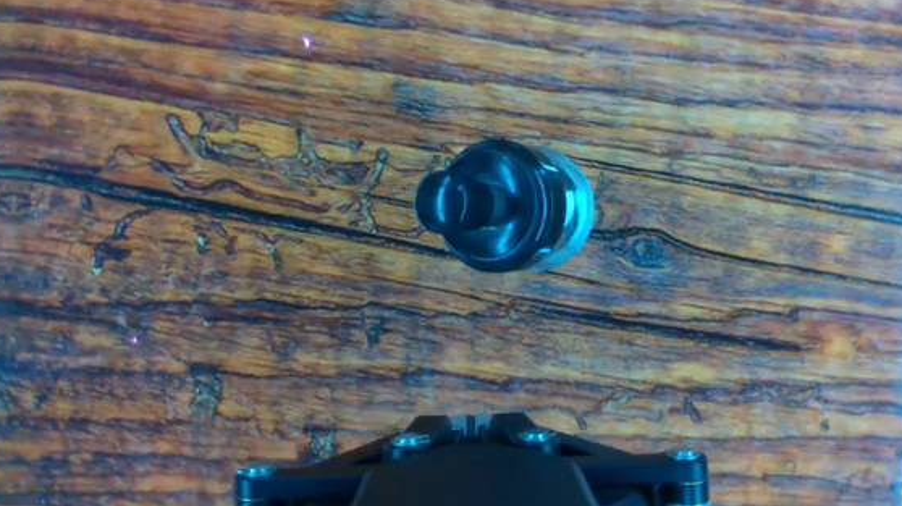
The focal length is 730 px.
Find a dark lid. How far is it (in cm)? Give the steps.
Location: (484, 202)
Edge pixels: (449, 248), (542, 163)
Size in pixels = √((542 - 449)² + (248 - 163)²) = 126 px
Actual size ≈ 6.2 cm
Depth = focal length × actual size / size in pixels = 730 × 6.2 / 126 = 35.9 cm
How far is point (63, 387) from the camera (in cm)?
44.8
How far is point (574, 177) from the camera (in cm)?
36.9
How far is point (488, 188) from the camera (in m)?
0.340
